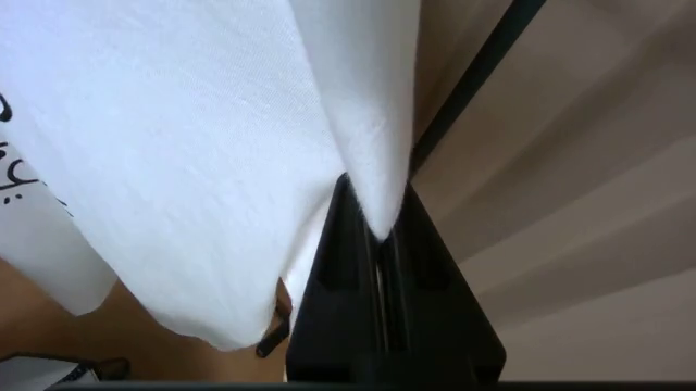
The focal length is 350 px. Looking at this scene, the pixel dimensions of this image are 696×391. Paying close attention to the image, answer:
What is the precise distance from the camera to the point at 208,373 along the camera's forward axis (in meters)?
0.95

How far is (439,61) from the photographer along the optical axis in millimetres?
636

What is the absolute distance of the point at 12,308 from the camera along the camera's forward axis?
91.3cm

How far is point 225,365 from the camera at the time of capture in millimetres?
986

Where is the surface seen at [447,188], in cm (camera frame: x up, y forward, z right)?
(1.9, 78.1, 22.4)

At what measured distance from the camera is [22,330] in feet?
2.94

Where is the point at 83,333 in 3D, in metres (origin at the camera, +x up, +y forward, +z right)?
(-0.372, 0.928, -0.718)

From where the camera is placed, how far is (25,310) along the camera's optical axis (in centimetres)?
91.8

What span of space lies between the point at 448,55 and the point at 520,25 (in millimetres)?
375

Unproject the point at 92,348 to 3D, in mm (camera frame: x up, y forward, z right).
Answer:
(-406, 920, -685)

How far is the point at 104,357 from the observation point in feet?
3.01

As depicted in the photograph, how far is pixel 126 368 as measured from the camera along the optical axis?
77.6 cm

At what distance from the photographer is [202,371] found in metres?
0.95
